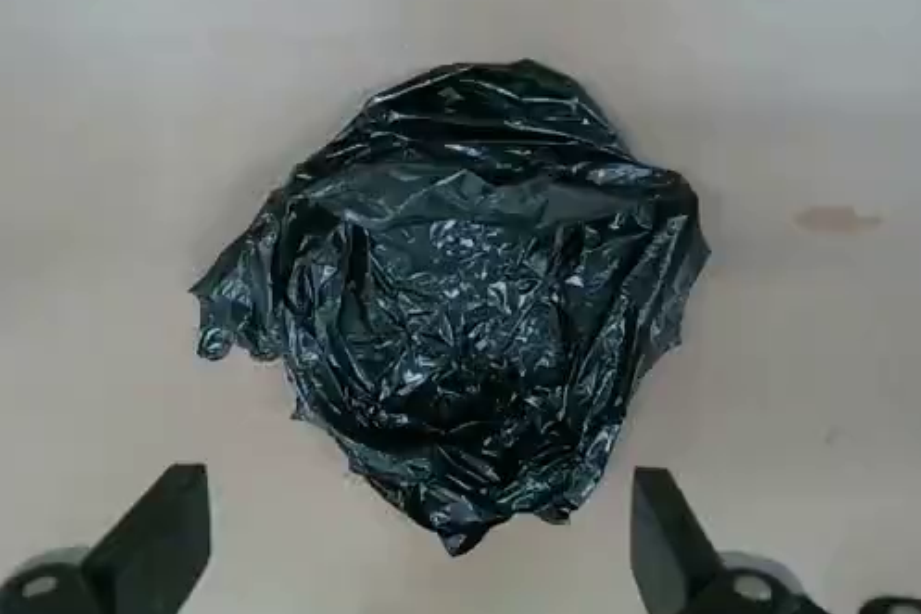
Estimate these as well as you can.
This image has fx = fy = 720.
Q: you're the gripper. is the black bag at pixel column 460, row 292 less than 70 centimetres from your fingertips? Return a boolean.
A: True
